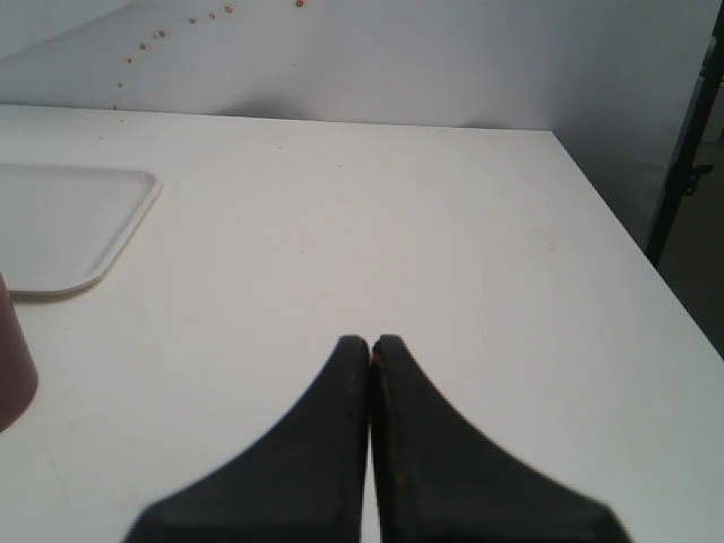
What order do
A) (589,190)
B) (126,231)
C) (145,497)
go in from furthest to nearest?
1. (589,190)
2. (126,231)
3. (145,497)

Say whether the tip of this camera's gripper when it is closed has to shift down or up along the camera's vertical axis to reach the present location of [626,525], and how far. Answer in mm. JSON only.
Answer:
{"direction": "down", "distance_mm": 103}

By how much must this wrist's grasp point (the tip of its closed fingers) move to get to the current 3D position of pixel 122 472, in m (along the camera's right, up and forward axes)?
(-0.123, -0.080, 0.166)

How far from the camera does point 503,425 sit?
0.325 m

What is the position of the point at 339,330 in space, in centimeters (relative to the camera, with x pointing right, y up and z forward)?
(-1.5, -5.7, 38.4)

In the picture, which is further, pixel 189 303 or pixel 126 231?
pixel 126 231

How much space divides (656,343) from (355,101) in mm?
454

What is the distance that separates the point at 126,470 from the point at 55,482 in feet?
0.107

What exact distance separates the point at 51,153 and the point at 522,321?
502 mm

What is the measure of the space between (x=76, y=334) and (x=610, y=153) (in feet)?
2.145

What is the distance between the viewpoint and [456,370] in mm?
359

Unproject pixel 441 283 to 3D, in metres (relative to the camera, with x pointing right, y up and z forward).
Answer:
(0.063, -0.028, 0.437)

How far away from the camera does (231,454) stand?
29.8 centimetres

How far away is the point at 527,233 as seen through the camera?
0.509 metres

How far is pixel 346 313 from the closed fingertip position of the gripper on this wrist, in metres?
0.279

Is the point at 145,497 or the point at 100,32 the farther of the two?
the point at 100,32

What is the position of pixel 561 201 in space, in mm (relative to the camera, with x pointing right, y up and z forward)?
(203, 47, 567)

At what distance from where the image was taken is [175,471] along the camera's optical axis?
288mm

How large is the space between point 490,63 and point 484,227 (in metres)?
0.264

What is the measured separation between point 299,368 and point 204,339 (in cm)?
6.8

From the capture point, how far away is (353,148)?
2.117 ft

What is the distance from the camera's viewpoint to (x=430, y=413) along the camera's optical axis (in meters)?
0.083

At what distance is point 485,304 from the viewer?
41.7 cm

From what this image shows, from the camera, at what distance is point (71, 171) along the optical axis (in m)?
0.549

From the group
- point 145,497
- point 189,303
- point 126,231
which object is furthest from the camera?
point 126,231

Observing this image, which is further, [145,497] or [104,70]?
[104,70]

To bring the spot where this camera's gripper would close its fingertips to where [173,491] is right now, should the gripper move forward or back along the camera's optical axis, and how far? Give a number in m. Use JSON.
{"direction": "forward", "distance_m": 0.159}
